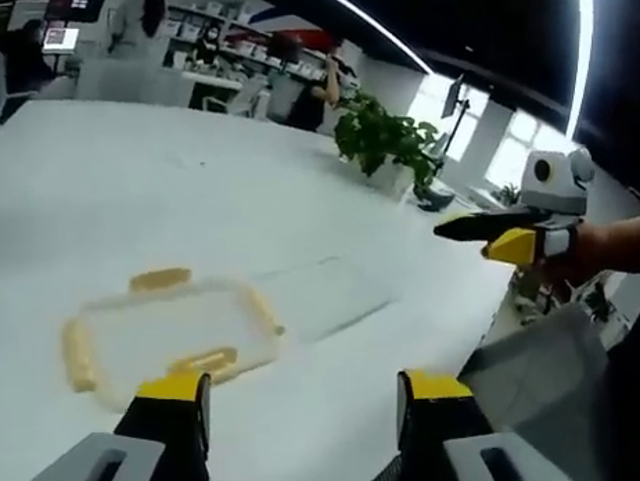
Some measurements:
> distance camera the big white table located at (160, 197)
0.402 metres.
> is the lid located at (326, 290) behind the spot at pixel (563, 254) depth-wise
Yes.
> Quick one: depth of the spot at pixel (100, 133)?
0.512 metres.
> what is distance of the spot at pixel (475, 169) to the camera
5.231 metres.
